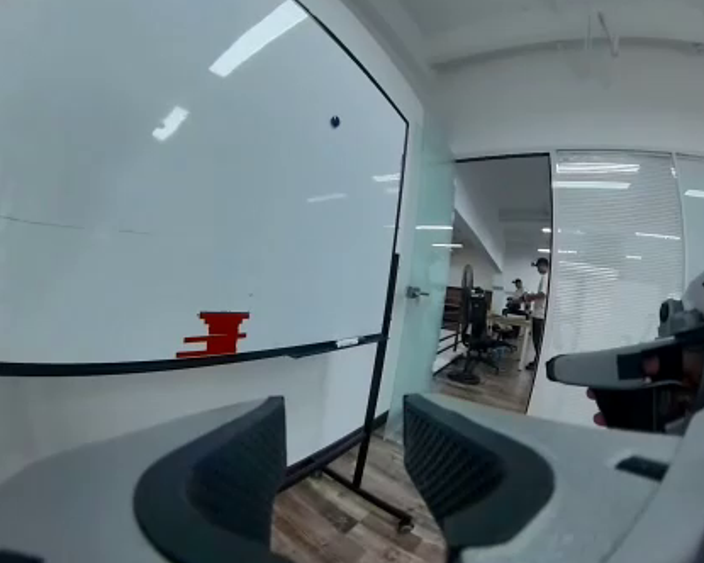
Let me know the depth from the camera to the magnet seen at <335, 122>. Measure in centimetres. That's 63.4 cm.
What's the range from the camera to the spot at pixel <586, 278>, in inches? 64.8 in, roughly.
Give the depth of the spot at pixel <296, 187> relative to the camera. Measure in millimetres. Depth: 560 mm.
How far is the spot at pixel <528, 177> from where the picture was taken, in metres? About 2.317 m from the camera.
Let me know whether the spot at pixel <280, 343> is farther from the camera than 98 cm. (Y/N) N
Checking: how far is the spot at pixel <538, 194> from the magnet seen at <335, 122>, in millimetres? My estimate is 2855 mm.
